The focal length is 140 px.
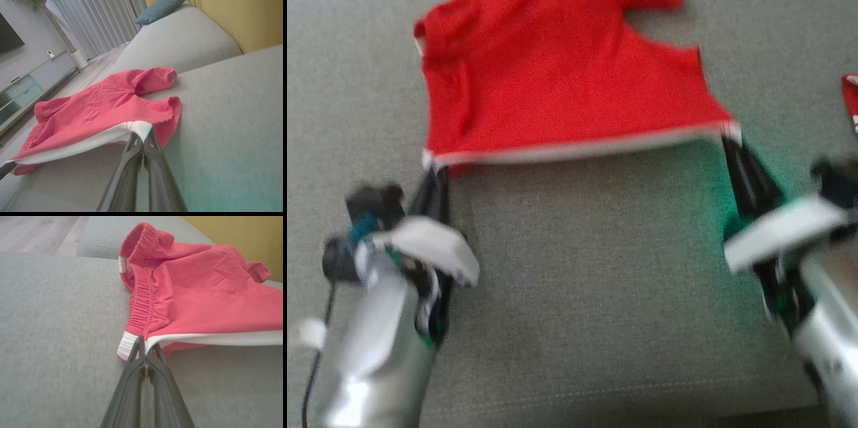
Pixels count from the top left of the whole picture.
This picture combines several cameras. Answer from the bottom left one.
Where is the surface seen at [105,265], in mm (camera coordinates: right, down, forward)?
(-62, -97, 250)

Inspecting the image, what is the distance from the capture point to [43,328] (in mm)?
135

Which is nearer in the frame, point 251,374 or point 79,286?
point 251,374

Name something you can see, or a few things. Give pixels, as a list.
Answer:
- garment (207, 301)

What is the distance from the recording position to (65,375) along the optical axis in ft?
0.354

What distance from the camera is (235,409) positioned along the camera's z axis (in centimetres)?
10.8

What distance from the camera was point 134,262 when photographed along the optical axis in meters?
0.156

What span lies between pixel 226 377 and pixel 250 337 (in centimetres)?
4.2

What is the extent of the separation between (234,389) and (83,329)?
14.9 centimetres

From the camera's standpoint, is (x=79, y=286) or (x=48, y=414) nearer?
(x=48, y=414)

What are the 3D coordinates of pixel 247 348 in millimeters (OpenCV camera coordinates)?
(118, 30, 153)

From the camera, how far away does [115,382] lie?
0.110m

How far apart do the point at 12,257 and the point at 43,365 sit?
0.228m

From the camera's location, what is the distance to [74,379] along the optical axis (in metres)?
0.107

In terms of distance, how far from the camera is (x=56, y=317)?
0.481ft

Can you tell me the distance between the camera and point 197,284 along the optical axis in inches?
7.30

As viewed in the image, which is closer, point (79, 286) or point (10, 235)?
point (79, 286)

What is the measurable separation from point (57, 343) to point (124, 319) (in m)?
0.067
